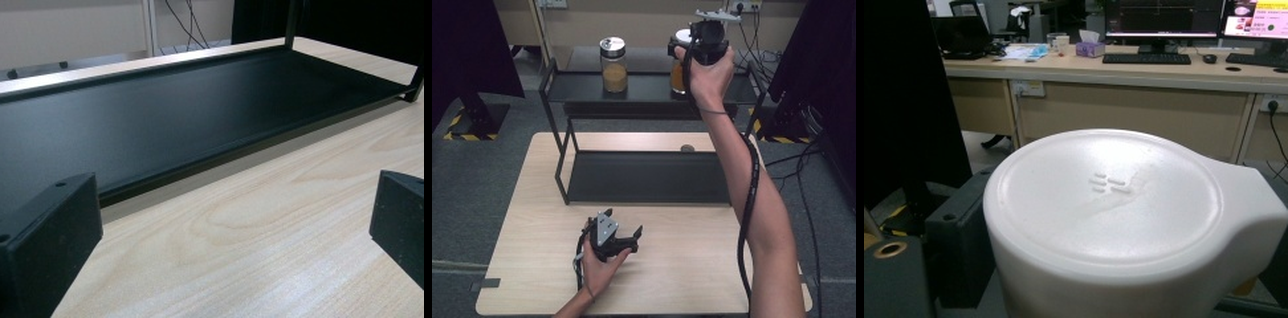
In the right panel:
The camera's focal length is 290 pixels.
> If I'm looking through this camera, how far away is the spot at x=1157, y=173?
about 77 millimetres
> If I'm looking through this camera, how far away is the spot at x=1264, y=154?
about 1336 millimetres
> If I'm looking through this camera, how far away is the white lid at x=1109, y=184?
about 73 millimetres
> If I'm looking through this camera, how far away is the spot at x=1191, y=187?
about 71 millimetres
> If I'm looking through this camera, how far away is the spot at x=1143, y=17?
about 1568 millimetres
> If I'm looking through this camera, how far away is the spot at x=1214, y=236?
about 59 millimetres
